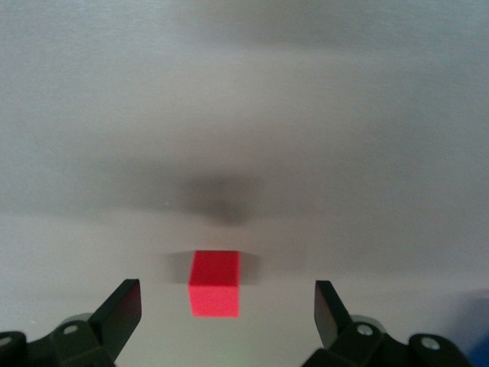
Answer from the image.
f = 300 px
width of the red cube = 3.5cm
